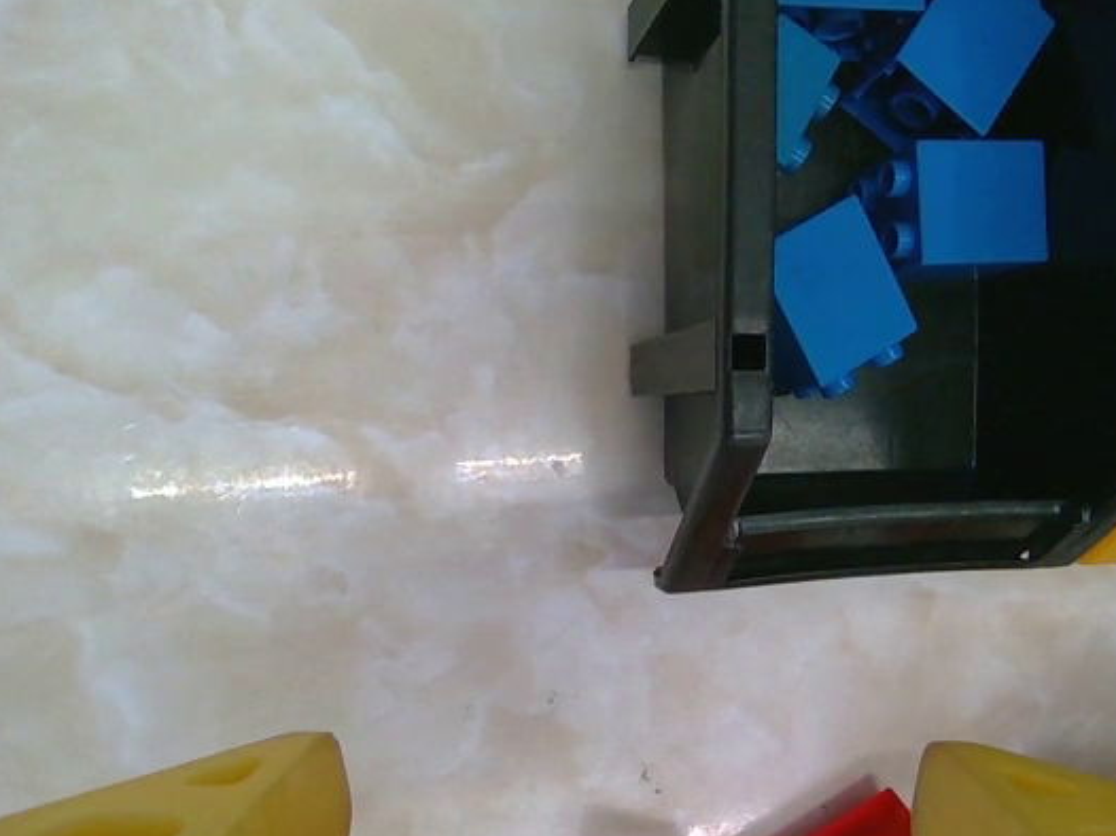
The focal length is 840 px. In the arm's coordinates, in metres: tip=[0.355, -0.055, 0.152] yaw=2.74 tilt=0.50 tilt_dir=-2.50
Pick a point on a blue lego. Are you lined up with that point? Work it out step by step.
Blue lego: at (843, 315)
Going straight down, the gripper lands at: (493, 588)
Offset right in the image ≈ 0.082 m
Offset up in the image ≈ 0.072 m
Image right, in the arm's axes = (cos(yaw), sin(yaw)) = (cos(2.74), sin(2.74)) = (-0.920, 0.391)
Image up, in the arm's axes = (-sin(yaw), cos(yaw)) = (-0.391, -0.920)
Move = offset right · image right + offset up · image up = 0.082 · (-0.920, 0.391) + 0.072 · (-0.391, -0.920) = (-0.104, -0.034) m
New position = tip + move = (0.355, -0.055) + (-0.104, -0.034) = (0.251, -0.089) m
Distance to move = √((-0.104)² + (-0.034)²) = 0.109 m
Lined up (within 0.02 m)? 0.109 ≥ 0.02, so no
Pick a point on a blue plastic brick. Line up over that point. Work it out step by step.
Blue plastic brick: at (985, 28)
Going straight down, the gripper lands at: (493, 588)
Offset right in the image ≈ 0.121 m
Offset up in the image ≈ 0.147 m
Image right, in the arm's axes = (cos(yaw), sin(yaw)) = (cos(2.74), sin(2.74)) = (-0.920, 0.391)
Image up, in the arm's axes = (-sin(yaw), cos(yaw)) = (-0.391, -0.920)
Move = offset right · image right + offset up · image up = 0.121 · (-0.920, 0.391) + 0.147 · (-0.391, -0.920) = (-0.169, -0.088) m
New position = tip + move = (0.355, -0.055) + (-0.169, -0.088) = (0.186, -0.143) m
Distance to move = √((-0.169)² + (-0.088)²) = 0.191 m
Lined up to begin with (within 0.02 m)? 0.191 ≥ 0.02, so no
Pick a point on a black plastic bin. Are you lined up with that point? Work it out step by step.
Black plastic bin: at (1059, 385)
Going straight down, the gripper lands at: (493, 588)
Offset right in the image ≈ 0.147 m
Offset up in the image ≈ 0.056 m
Image right, in the arm's axes = (cos(yaw), sin(yaw)) = (cos(2.74), sin(2.74)) = (-0.920, 0.391)
Image up, in the arm's axes = (-sin(yaw), cos(yaw)) = (-0.391, -0.920)
Move = offset right · image right + offset up · image up = 0.147 · (-0.920, 0.391) + 0.056 · (-0.391, -0.920) = (-0.157, 0.006) m
New position = tip + move = (0.355, -0.055) + (-0.157, 0.006) = (0.198, -0.049) m
Distance to move = √((-0.157)² + 0.006²) = 0.157 m
Lined up (within 0.02 m)? 0.157 ≥ 0.02, so no
